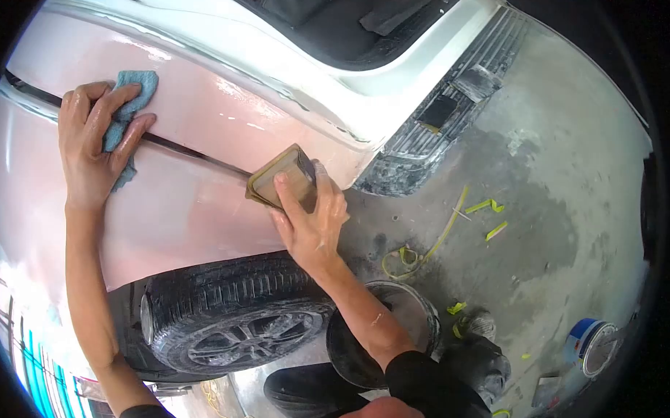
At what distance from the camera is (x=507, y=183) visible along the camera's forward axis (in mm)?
644

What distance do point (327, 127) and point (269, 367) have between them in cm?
130.8

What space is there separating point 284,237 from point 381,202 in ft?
2.353

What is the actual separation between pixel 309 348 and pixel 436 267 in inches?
26.46

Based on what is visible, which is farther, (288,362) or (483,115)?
(288,362)

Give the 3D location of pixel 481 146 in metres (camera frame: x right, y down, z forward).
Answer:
(0.611, -0.255, 0.753)

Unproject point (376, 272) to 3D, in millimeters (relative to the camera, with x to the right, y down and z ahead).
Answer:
(172, 258, 875)

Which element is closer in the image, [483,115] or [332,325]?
[332,325]

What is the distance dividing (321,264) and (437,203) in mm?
679

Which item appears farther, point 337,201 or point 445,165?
point 445,165

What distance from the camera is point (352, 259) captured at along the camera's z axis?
0.960 meters

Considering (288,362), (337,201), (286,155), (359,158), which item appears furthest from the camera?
(288,362)

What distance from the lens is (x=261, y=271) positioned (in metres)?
0.508

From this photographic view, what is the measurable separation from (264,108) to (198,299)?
42.8 centimetres

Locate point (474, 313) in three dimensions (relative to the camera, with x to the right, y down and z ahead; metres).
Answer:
(0.478, 0.348, 0.582)

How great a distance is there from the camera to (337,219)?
0.323 metres

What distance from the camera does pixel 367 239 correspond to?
957 mm

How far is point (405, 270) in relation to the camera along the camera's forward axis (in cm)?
81.3

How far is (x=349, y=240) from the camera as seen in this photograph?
3.262 ft

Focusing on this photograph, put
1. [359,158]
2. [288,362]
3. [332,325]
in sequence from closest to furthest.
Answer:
[359,158], [332,325], [288,362]

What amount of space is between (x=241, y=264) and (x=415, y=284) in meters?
0.613

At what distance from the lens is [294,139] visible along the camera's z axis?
269 millimetres

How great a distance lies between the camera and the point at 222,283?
0.443 metres
